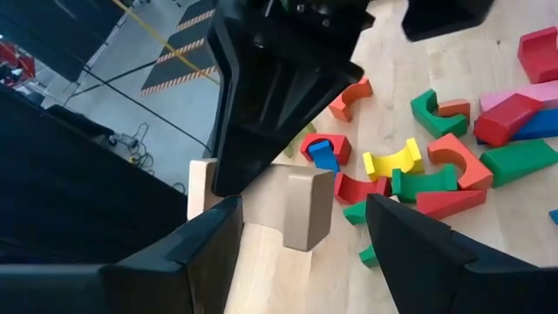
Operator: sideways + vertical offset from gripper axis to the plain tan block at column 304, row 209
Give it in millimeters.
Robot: Left: 1mm, down: 3mm
